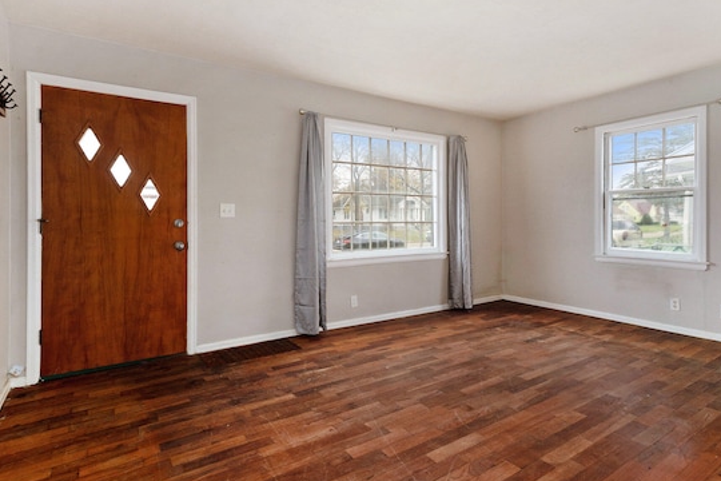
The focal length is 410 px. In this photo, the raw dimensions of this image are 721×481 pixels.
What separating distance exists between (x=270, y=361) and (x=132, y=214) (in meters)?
1.56

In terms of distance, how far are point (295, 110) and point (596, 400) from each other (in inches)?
132

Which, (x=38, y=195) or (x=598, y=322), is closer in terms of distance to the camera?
(x=38, y=195)

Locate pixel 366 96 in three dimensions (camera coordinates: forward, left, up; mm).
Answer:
(4325, -68, 1535)

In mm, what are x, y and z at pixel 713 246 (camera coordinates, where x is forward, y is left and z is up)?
(3595, -3181, -51)

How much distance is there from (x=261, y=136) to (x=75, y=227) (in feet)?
5.24

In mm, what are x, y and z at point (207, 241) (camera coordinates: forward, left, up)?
(3530, 1293, -1)

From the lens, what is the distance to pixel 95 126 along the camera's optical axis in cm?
306

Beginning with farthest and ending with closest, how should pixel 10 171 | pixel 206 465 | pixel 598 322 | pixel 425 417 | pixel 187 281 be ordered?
pixel 598 322, pixel 187 281, pixel 10 171, pixel 425 417, pixel 206 465

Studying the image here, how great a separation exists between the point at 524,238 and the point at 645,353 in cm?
219

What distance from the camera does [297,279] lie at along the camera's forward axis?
3935 mm

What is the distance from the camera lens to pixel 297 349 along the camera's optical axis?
11.8ft

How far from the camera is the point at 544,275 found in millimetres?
5078

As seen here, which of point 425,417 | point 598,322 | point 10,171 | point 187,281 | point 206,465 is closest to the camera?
point 206,465

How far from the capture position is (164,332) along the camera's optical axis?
3.39 meters

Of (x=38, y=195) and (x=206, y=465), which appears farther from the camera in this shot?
(x=38, y=195)

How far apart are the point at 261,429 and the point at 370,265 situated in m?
2.39

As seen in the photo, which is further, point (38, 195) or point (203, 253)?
point (203, 253)

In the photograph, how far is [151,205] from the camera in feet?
10.8

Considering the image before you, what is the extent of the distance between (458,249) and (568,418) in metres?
2.77

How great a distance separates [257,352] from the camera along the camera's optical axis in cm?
353

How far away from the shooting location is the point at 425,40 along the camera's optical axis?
3043mm

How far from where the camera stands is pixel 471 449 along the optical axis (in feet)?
6.56
